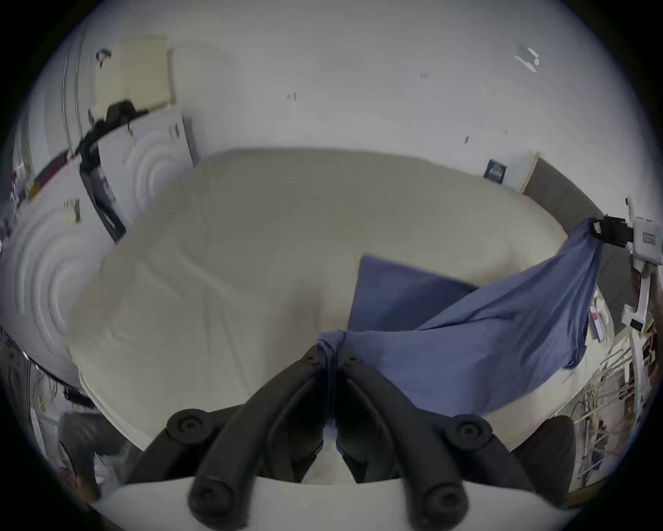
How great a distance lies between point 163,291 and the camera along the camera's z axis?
11.45 inches

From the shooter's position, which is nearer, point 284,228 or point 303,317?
point 303,317

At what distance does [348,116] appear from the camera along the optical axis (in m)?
0.805

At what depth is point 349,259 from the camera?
1.192 ft

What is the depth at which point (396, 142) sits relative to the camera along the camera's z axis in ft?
2.912

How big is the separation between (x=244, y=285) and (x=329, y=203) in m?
0.297

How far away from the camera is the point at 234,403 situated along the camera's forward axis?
198 mm

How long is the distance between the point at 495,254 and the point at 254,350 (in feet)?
1.920

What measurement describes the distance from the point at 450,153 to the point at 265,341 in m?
1.263

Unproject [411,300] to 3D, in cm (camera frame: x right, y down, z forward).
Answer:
(13.3, 5.7, 30.9)

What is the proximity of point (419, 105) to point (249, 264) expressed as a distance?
108.2 centimetres

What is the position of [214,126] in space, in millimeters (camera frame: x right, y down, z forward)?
(-675, -805, 801)

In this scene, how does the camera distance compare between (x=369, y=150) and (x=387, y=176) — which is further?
(x=369, y=150)

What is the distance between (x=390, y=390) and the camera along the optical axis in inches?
2.57

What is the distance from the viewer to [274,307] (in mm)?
293

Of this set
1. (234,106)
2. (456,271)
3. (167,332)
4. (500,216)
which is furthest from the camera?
(234,106)

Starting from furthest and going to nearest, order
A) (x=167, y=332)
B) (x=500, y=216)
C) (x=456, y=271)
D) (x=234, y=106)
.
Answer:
(x=234, y=106)
(x=500, y=216)
(x=456, y=271)
(x=167, y=332)

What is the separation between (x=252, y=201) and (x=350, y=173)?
0.360 metres

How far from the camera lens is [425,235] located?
0.426 meters

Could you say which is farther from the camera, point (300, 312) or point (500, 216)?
point (500, 216)

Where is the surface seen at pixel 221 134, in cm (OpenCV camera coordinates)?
(-63.5, -75.9, 84.7)

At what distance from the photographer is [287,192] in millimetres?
525

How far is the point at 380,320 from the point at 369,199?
13.85 inches
